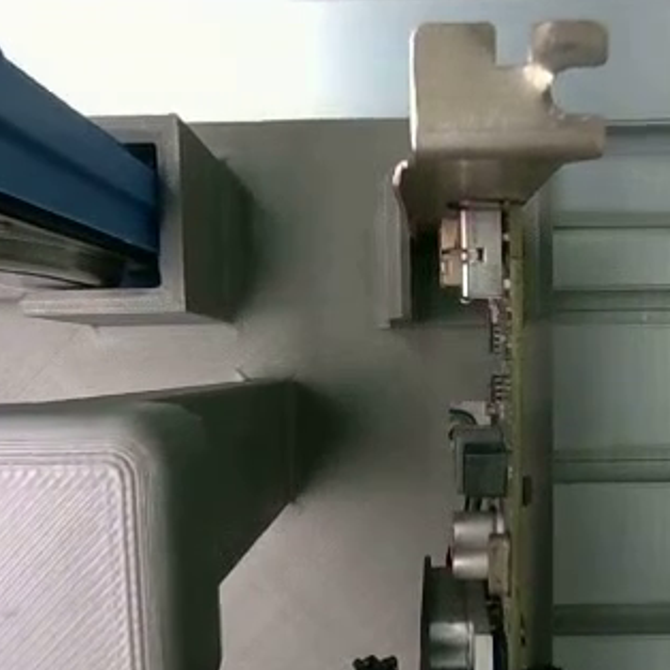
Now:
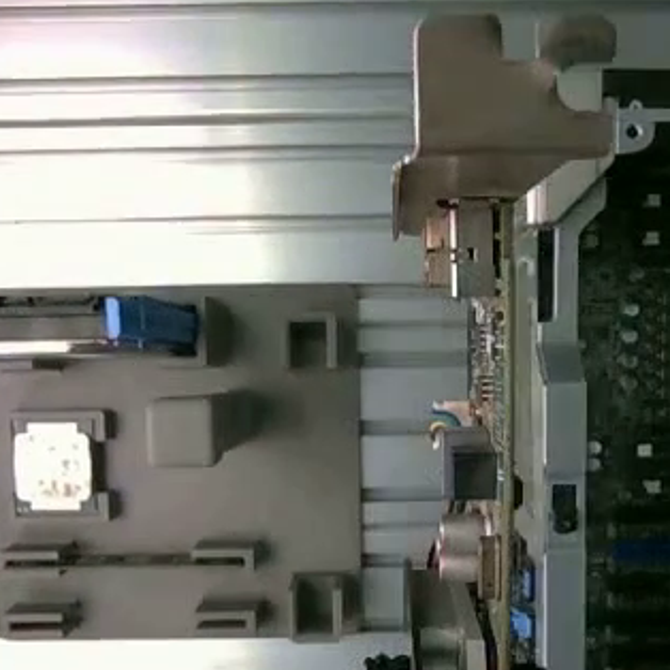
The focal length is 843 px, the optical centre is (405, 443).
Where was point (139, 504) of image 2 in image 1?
hidden
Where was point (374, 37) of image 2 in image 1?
out of view
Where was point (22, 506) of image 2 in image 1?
out of view
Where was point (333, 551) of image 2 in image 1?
out of view
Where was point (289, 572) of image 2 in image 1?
out of view
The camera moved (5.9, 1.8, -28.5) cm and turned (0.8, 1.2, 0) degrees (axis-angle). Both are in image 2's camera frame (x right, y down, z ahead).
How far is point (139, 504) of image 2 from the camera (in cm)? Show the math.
In image 1: hidden, so can't triangulate
Depth by eye ≈ 49.5 cm
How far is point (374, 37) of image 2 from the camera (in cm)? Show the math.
In image 1: out of view, so can't triangulate
Depth by eye ≈ 47.6 cm
